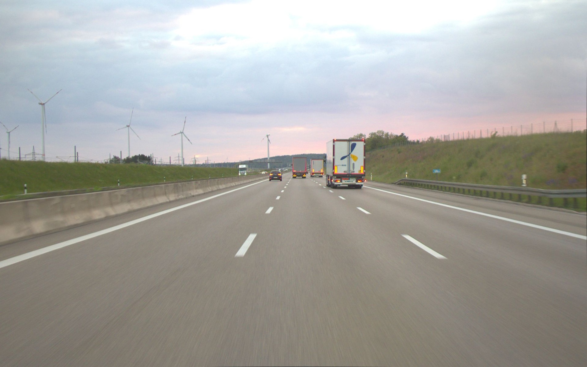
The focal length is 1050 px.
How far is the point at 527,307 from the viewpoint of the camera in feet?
37.9

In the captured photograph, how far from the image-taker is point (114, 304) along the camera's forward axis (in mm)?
11819

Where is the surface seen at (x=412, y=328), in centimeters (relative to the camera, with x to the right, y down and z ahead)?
(115, 141, 999)

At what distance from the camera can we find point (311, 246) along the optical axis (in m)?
20.6

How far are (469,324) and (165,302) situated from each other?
11.8 feet

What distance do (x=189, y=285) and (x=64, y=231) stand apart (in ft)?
38.9

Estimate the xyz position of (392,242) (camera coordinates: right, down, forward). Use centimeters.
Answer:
(208, 130, 2170)

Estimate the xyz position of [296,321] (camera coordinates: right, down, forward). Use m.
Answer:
(0.05, 1.40, 10.39)

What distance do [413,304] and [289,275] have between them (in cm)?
347

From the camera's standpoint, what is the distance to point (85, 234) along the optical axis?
23.9m

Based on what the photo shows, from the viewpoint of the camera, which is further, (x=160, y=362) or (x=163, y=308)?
(x=163, y=308)

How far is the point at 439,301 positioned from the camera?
39.6ft

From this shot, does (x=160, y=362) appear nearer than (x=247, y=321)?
Yes

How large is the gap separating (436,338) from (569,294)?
4.00 meters

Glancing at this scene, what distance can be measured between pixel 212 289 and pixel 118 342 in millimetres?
4107

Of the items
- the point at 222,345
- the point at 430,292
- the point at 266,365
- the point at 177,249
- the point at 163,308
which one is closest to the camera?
the point at 266,365

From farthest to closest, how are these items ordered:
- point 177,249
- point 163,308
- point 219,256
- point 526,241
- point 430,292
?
point 526,241 > point 177,249 > point 219,256 > point 430,292 > point 163,308

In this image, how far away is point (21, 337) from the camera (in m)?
9.44

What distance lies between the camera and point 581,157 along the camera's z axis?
185 feet

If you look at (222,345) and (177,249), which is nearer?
(222,345)

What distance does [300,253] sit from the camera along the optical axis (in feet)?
62.0

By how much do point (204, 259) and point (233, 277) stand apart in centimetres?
279

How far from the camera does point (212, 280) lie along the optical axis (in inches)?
564
